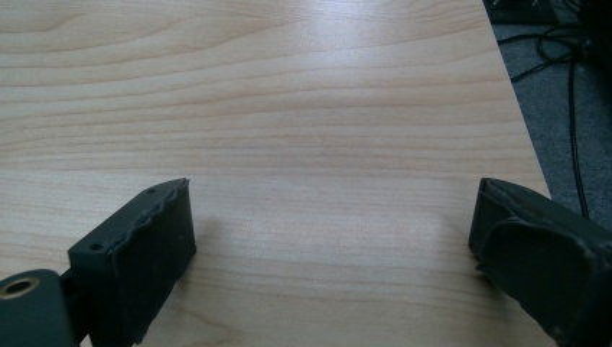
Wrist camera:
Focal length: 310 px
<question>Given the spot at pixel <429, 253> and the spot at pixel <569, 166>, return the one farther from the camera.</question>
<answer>the spot at pixel <569, 166></answer>
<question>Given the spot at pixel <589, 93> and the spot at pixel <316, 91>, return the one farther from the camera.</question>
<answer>the spot at pixel <589, 93></answer>
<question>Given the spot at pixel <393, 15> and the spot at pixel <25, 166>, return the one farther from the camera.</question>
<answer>the spot at pixel <393, 15></answer>
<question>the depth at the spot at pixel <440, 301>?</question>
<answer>~9.3 cm</answer>
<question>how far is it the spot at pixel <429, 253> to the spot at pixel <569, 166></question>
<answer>~109.6 cm</answer>
